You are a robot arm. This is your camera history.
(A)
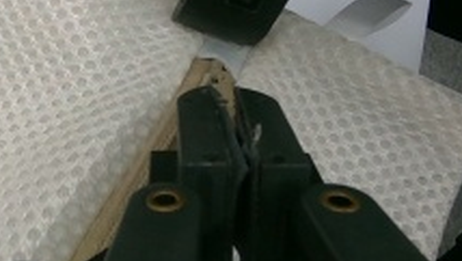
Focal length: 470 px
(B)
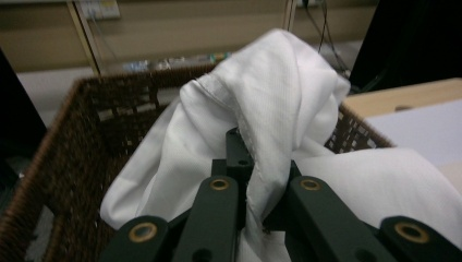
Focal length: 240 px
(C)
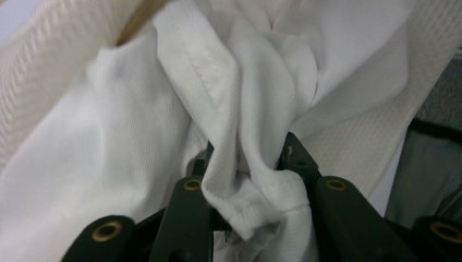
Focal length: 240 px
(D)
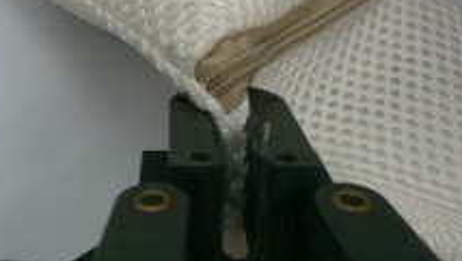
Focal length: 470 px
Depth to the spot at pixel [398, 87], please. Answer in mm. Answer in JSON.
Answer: {"answer_mm": 137}
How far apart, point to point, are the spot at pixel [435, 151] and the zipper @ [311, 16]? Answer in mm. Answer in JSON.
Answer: {"answer_mm": 49}
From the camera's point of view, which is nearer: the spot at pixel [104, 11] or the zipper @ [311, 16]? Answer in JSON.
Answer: {"answer": "spot at pixel [104, 11]"}
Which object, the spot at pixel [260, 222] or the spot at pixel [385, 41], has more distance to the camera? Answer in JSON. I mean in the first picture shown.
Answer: {"answer": "spot at pixel [385, 41]"}
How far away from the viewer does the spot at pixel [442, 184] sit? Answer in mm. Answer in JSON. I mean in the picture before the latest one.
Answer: {"answer_mm": 219}
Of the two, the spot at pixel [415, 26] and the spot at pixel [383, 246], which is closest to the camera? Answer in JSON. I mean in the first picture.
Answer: {"answer": "spot at pixel [383, 246]"}
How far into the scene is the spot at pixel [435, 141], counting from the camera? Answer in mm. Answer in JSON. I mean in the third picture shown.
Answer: {"answer_mm": 238}
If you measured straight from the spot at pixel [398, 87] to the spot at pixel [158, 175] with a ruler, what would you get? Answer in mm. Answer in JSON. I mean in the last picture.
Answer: {"answer_mm": 82}
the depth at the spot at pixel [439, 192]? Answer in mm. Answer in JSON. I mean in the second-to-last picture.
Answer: {"answer_mm": 218}
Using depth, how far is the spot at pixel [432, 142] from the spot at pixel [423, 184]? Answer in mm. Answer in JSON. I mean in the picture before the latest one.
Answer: {"answer_mm": 46}
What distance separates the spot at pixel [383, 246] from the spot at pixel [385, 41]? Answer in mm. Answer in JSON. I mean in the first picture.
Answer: {"answer_mm": 189}
